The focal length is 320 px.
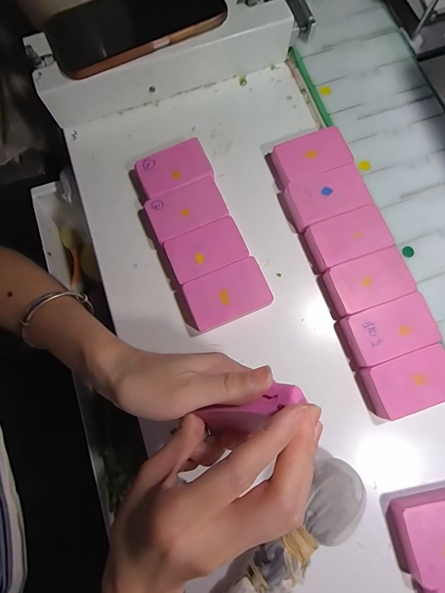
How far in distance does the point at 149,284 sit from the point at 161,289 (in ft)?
0.041

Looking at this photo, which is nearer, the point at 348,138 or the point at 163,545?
the point at 163,545

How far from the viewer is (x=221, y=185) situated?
1.068 feet

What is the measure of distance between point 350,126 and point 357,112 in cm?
2.0

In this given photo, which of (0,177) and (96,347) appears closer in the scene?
(96,347)

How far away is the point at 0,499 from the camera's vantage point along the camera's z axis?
1.007 ft

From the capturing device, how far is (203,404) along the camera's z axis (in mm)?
183

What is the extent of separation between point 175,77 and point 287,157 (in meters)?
0.145

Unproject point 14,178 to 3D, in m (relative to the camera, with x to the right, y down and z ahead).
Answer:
(-0.267, -0.152, 0.412)

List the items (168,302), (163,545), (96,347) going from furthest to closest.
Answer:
(168,302), (96,347), (163,545)

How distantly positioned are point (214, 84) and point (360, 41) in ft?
0.553

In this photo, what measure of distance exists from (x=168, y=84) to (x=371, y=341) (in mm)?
322

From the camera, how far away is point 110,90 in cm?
31.8

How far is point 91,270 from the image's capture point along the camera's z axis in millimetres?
400

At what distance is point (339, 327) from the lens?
0.936 feet

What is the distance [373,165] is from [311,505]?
0.300 m

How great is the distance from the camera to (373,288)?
27.5cm

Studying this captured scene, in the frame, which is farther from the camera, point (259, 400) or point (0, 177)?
point (0, 177)

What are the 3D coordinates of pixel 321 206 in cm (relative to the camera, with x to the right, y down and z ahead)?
(9.1, -8.2, 29.4)

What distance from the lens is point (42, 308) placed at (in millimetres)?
245

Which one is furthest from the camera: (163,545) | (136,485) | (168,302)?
(168,302)

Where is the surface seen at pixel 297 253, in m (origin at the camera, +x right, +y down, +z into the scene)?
(0.071, -0.040, 0.303)

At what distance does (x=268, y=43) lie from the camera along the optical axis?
32.9 centimetres
